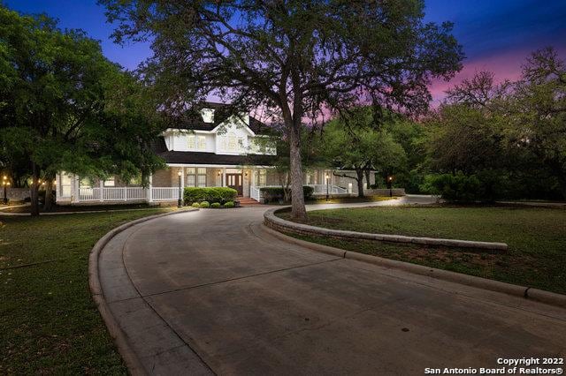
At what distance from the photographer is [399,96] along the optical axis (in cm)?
1384

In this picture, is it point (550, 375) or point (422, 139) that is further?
point (422, 139)

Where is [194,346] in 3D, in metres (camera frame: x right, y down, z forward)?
(-0.97, 1.73, 3.49)

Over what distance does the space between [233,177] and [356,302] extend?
2619 centimetres

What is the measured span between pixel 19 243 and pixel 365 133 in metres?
26.2

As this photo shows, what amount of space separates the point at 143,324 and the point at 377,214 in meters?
13.4

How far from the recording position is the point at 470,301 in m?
4.82

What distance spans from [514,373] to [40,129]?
2140 cm

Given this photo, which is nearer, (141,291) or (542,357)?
(542,357)

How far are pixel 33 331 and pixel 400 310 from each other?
181 inches

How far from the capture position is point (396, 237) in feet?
26.7

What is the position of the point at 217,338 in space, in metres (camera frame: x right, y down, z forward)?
(-0.75, 1.72, 3.65)

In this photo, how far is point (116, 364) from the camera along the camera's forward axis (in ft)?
10.2

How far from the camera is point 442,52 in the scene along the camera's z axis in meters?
12.1

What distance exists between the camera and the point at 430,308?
14.8 feet

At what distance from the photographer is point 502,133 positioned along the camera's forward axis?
1645 centimetres

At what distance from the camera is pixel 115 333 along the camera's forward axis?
3.73m

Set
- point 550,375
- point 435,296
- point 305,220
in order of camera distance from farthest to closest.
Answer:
1. point 305,220
2. point 435,296
3. point 550,375

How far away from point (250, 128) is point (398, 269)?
25382 millimetres

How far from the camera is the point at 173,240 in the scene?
10.1 metres

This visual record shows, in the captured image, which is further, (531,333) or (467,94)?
(467,94)

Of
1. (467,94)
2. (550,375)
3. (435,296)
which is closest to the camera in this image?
(550,375)

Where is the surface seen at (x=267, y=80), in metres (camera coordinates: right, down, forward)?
(-0.62, -4.28, 12.75)
